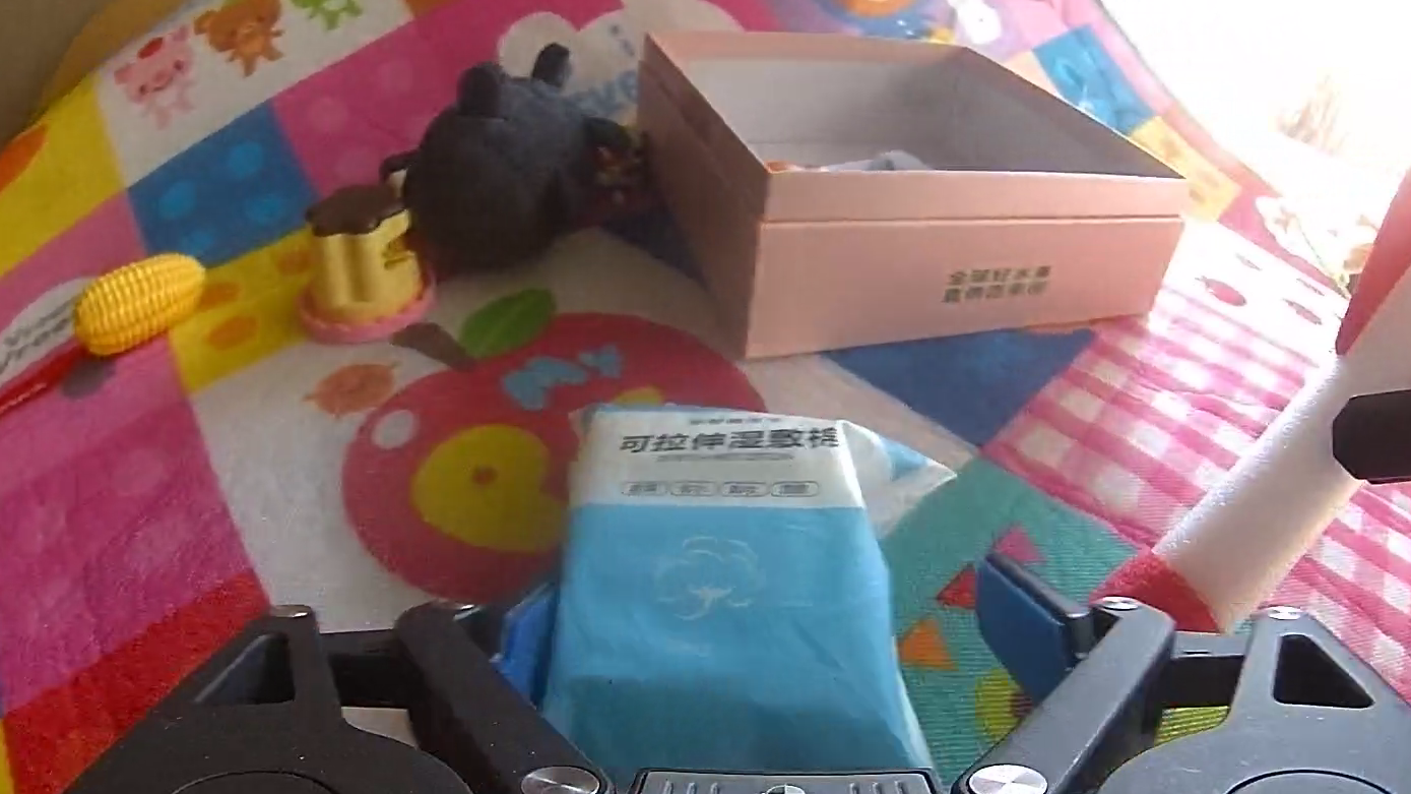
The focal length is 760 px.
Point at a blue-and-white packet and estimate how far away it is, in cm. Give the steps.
Position in the image: (725, 574)
Endpoints: (556, 595), (890, 584)
Apparent span = sqrt((890 - 556)^2 + (595 - 584)^2) = 334 px
True span: about 5.5 cm
Distance = focal length * true span / apparent span = 760 * 5.5 / 334 = 12.5 cm
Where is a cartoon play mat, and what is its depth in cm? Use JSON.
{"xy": [272, 480], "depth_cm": 18.8}
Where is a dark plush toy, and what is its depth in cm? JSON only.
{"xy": [506, 178], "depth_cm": 25.9}
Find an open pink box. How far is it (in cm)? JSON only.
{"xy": [944, 246], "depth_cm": 25.0}
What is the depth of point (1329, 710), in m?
0.061
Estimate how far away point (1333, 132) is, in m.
1.304
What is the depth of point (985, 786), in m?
0.062
